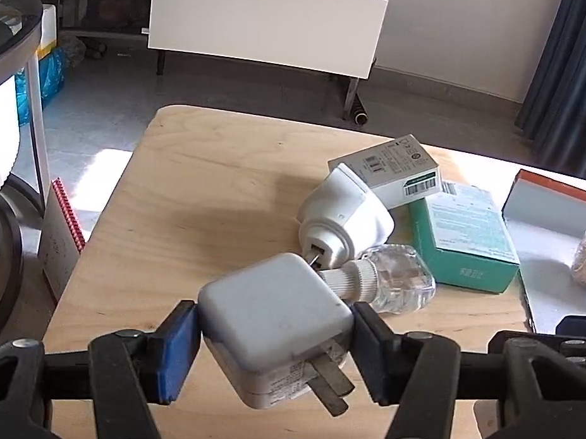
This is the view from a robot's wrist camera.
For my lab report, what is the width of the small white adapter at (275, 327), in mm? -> 40 millimeters
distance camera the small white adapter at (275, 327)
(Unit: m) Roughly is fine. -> 0.13 meters
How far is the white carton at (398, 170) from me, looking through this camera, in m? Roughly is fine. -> 0.33 meters
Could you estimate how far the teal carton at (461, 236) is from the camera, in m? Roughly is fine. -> 0.31 meters
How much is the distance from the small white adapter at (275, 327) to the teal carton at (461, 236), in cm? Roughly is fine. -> 22 centimeters
